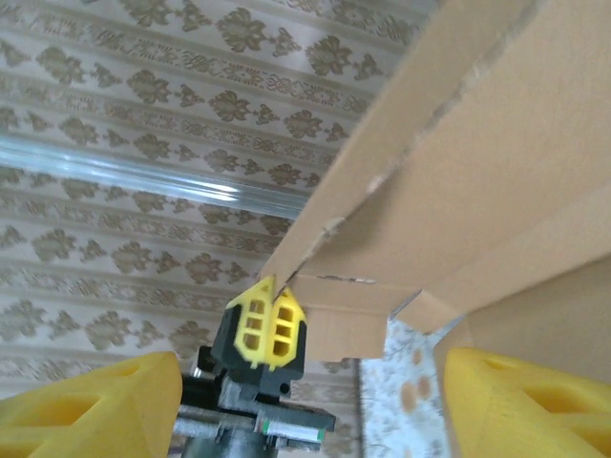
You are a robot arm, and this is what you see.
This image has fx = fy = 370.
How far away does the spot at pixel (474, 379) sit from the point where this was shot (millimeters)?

79

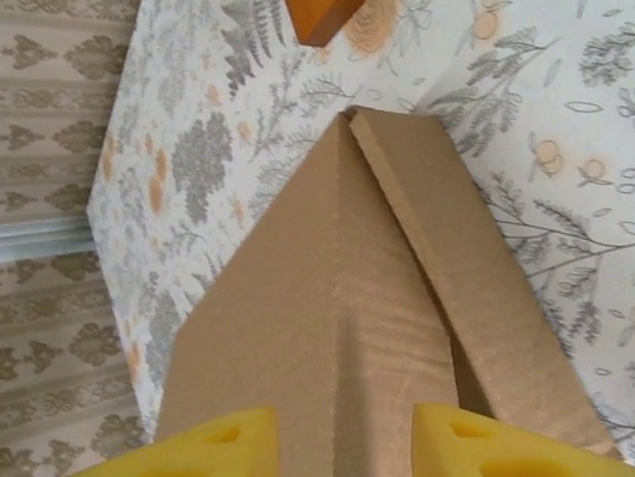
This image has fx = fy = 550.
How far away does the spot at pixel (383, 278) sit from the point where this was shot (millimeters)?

189

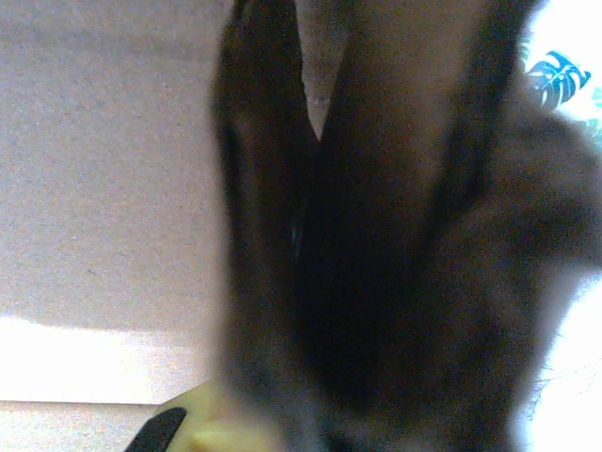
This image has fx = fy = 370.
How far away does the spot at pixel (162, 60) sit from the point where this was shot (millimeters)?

244

